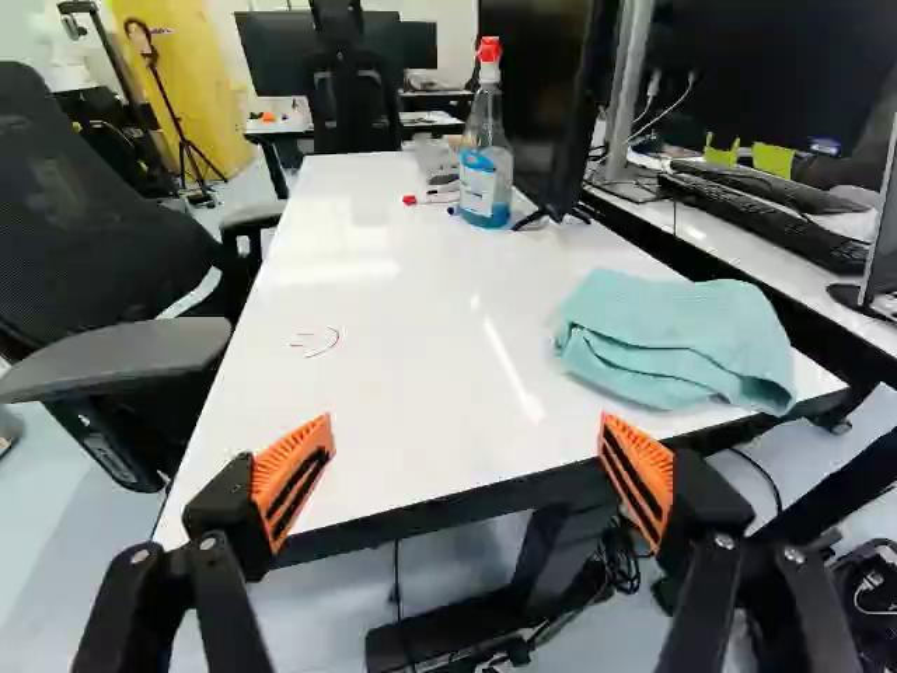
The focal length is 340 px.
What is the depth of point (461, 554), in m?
0.875
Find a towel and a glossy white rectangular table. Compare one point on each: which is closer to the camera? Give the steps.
Towel: pixel (674, 344), depth ≈ 31.8 cm
Glossy white rectangular table: pixel (407, 295), depth ≈ 44.1 cm
Compare the depths: 31.8 < 44.1
Answer: towel
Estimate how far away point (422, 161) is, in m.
0.911
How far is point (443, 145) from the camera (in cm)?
106.6
